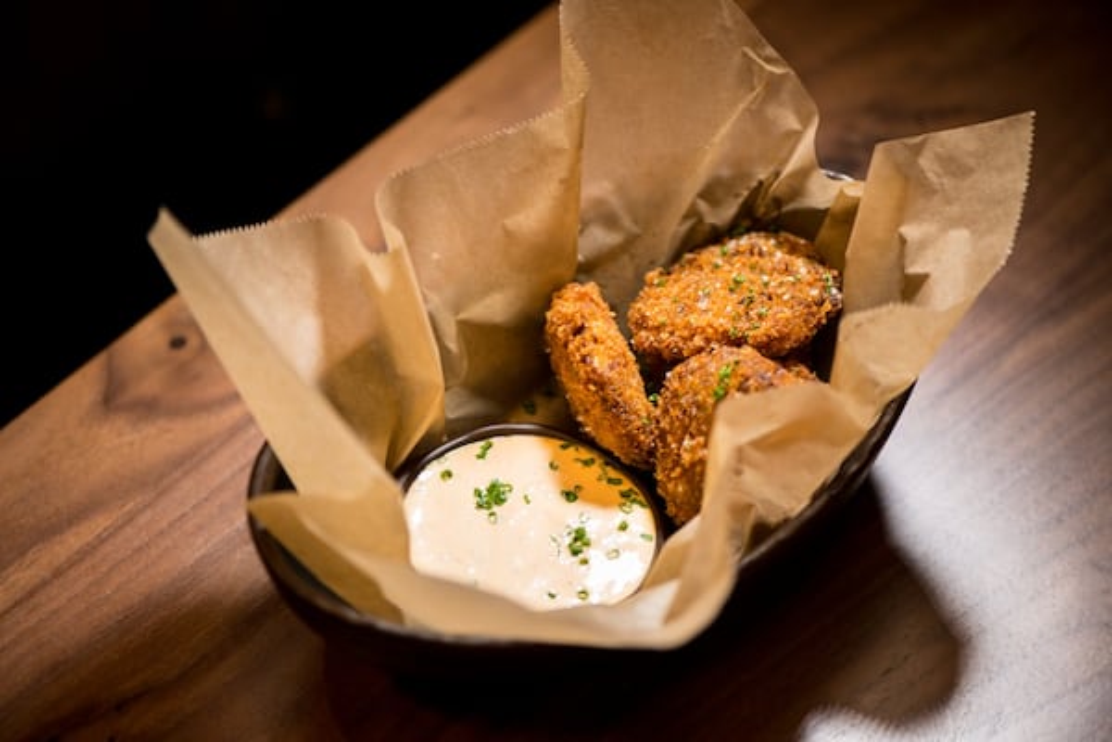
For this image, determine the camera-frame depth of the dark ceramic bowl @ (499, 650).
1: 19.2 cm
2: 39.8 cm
2: 39.8 cm
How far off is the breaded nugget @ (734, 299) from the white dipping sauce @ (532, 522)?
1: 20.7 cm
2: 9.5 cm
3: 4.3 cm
2: 9.5 cm
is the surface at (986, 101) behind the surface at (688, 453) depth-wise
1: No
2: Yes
2: Yes
